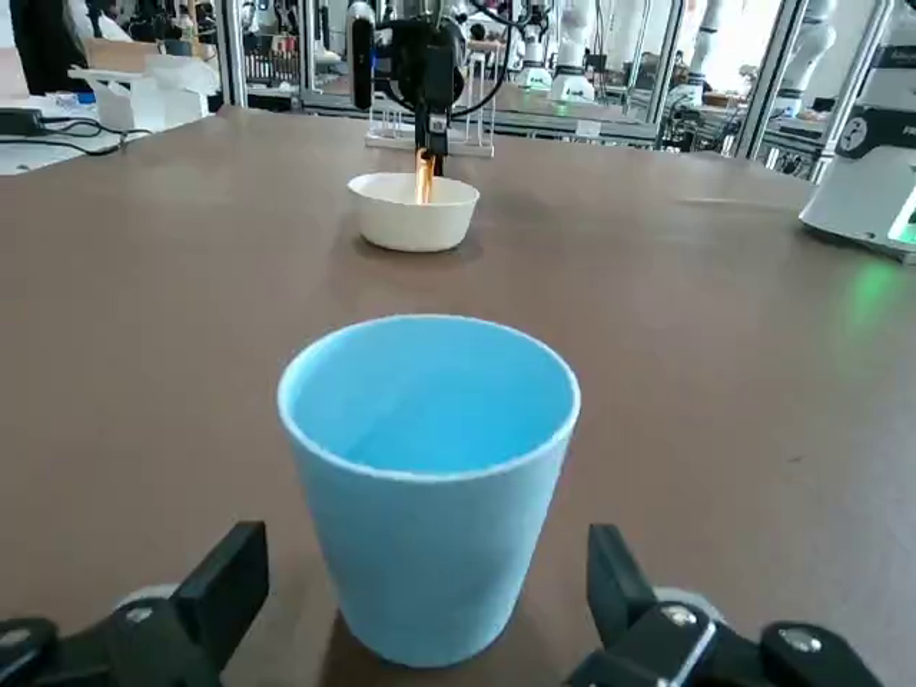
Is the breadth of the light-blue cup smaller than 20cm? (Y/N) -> Y
